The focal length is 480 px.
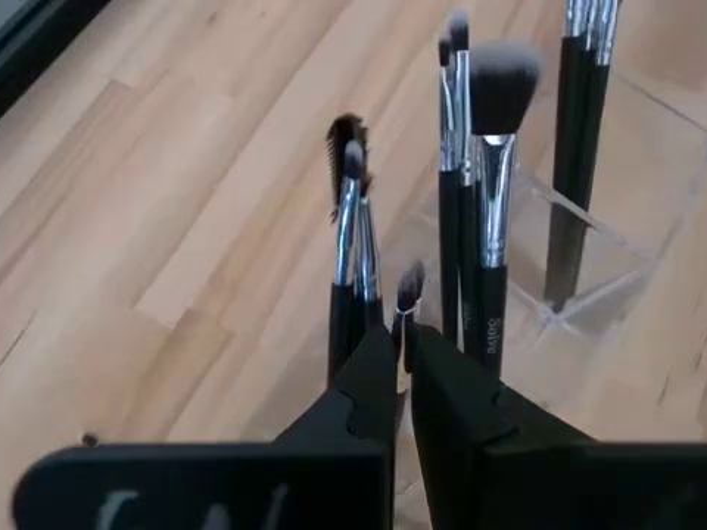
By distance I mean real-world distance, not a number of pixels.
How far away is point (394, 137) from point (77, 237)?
16.9cm

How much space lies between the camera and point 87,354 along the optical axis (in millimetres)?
219

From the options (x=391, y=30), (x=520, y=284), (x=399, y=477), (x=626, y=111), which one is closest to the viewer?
(x=399, y=477)

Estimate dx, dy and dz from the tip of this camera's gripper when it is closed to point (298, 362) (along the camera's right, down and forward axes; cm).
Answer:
(-3.7, 2.4, 10.6)

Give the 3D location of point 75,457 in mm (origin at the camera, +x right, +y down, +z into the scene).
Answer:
(-21, 14, 36)

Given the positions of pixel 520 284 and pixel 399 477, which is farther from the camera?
pixel 520 284

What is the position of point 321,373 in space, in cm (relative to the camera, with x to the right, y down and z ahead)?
(-1.4, 4.8, 21.3)

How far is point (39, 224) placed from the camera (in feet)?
0.794

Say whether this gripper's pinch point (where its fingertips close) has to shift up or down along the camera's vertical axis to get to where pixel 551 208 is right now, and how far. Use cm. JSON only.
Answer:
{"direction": "up", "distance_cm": 4.4}

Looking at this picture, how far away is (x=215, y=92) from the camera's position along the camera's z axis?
0.267 metres

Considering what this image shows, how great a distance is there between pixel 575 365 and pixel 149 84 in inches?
10.49

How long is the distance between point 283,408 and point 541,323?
123mm

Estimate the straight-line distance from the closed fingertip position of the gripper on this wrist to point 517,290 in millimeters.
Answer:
133

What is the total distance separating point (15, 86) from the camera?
267 mm

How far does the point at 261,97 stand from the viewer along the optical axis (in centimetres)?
26.5

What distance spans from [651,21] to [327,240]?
0.770 feet

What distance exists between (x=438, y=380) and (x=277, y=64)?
24.4 centimetres

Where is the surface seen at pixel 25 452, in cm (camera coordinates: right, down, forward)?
(-14.1, 8.1, 20.5)

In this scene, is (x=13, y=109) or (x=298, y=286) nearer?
(x=298, y=286)

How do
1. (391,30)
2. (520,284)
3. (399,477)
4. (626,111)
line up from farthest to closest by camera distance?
(391,30) → (626,111) → (520,284) → (399,477)

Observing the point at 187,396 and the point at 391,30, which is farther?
the point at 391,30

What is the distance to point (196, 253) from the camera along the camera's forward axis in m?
0.235

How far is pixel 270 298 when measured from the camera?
0.742 feet

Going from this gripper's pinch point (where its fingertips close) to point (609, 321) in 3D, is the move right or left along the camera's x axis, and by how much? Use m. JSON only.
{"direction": "right", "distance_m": 0.107}

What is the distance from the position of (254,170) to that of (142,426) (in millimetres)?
133

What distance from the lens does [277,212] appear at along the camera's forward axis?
24.1 centimetres

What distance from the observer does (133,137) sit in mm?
258
